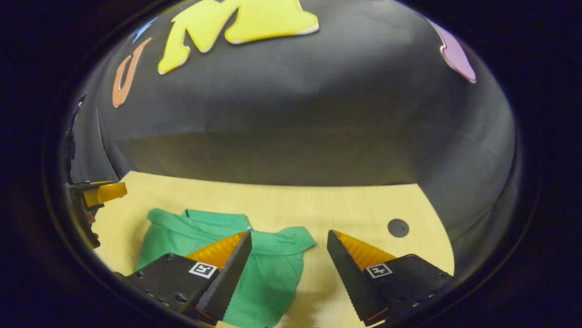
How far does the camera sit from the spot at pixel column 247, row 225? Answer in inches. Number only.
10.5

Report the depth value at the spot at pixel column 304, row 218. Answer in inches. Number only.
11.3

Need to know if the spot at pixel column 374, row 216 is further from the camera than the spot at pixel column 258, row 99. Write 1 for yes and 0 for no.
1

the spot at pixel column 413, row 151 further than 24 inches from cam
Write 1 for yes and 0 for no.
0

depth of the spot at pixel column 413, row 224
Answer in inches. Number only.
9.2

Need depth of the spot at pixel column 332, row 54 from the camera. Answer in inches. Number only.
6.0

